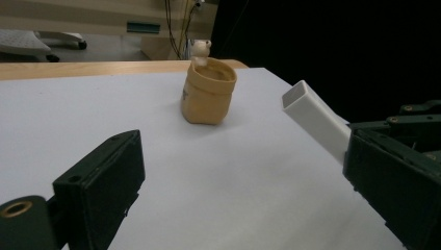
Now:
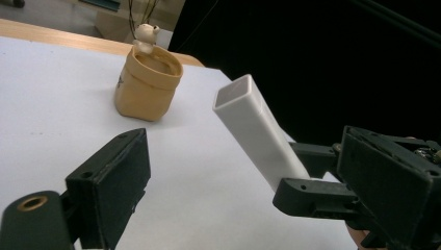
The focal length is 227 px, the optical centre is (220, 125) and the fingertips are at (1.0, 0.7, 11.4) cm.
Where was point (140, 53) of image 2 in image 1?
[198, 67]
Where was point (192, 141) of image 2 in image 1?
[253, 137]
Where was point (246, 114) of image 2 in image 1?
[307, 110]
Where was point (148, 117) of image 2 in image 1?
[212, 121]
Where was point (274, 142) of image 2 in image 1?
[334, 127]
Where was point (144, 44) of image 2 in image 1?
[199, 58]
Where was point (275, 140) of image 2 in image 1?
[335, 125]
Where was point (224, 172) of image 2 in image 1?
[288, 161]
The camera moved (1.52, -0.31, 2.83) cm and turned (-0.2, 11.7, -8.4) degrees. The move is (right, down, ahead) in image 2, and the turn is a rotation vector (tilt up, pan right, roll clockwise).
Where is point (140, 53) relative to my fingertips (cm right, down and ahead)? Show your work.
In image 1: (198, 67)
Lens distortion: small
Corrected for the turn = (198, 67) rotated by (0.2, -11.7, 8.4) degrees = (159, 58)
Disparity in x = 159 − 140 = 19 px
Pixels from centre = 159 − 220 = -61 px
Depth = (focal length × move right − pixels from centre × move ahead) / disparity = (227 × 1.52 − (-61) × 2.83) / 19 = (345.04 − (-172.63)) / 19 = 517.67 / 19 = 27.2 cm
Right of the camera = (x − centre x) × depth / focal length = (140 − 220) × 27.2 / 227 = -9.6 cm
Down from the camera = (y − centre y) × depth / focal length = (53 − 125) × 27.2 / 227 = -8.6 cm
From the fingertips = (right, down, depth) − fingertips = (-9.6, -8.6, 27.2) − (1.0, 0.7, 11.4) = (-10.6, -9.3, 15.8) cm
Between the fingers? no
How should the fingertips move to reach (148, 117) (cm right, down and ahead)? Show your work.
In image 1: (212, 121)
Lens distortion: small, but the point shifts too little to triangulate reliably
Depth ≈ 28.9 cm
Right of the camera = (x − centre x) × depth / focal length = (148 − 220) × 28.9 / 227 = -9.2 cm
Down from the camera = (y − centre y) × depth / focal length = (117 − 125) × 28.9 / 227 = -1.0 cm
From the fingertips = (right, down, depth) − fingertips = (-9.2, -1.0, 28.9) − (1.0, 0.7, 11.4) = (-10.2, -1.7, 17.5) cm
Between the fingers? no
